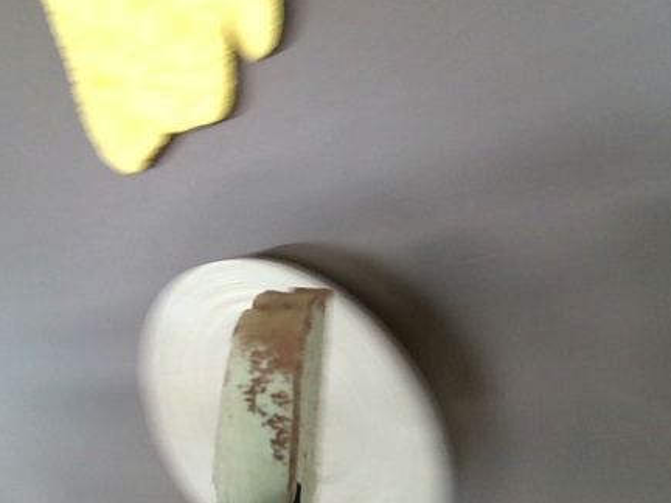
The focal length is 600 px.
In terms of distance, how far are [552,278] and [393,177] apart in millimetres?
124

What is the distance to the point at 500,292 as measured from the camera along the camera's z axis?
402 millimetres

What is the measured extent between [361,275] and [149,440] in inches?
14.99

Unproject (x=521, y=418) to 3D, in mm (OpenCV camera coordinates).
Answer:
(129, 116, 417)

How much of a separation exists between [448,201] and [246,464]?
11.73 inches

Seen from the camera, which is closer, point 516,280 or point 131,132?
point 516,280

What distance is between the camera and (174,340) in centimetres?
53.6

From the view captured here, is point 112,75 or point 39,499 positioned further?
point 39,499

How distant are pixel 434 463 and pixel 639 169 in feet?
0.764

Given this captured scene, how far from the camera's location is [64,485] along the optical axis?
2.746 ft

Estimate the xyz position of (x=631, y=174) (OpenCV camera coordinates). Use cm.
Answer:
(16.3, -4.2, 34.5)

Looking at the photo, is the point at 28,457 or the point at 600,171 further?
the point at 28,457

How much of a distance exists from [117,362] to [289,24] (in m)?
0.431

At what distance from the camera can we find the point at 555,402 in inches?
15.78

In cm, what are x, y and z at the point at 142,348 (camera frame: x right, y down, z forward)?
(-21.0, 10.5, 63.5)

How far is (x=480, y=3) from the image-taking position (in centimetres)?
36.5

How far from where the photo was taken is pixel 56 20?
534 millimetres

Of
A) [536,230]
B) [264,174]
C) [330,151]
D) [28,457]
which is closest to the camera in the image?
[536,230]

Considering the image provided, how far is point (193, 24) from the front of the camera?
45.8 centimetres

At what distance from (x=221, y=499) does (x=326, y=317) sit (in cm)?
7.6

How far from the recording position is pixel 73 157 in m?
0.613

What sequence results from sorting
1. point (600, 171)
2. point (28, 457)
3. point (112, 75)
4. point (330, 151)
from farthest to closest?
point (28, 457) → point (112, 75) → point (330, 151) → point (600, 171)

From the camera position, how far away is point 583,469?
402 mm
